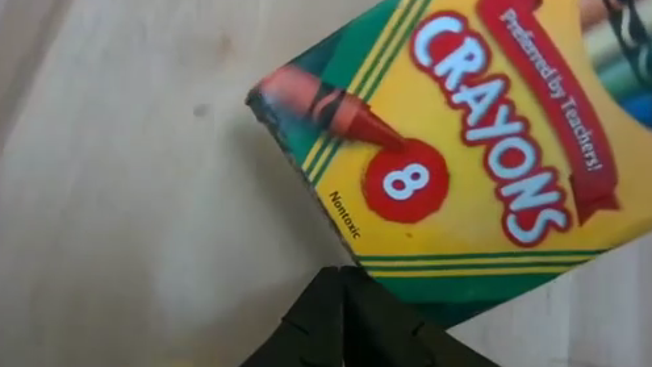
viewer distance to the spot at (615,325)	6.5in
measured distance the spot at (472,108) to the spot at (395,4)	1.0in
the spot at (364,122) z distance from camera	3.4in
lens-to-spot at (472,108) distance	3.4in
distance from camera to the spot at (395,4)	3.4in
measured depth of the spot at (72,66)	3.5in
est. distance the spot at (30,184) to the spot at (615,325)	7.7in
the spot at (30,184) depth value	3.1in
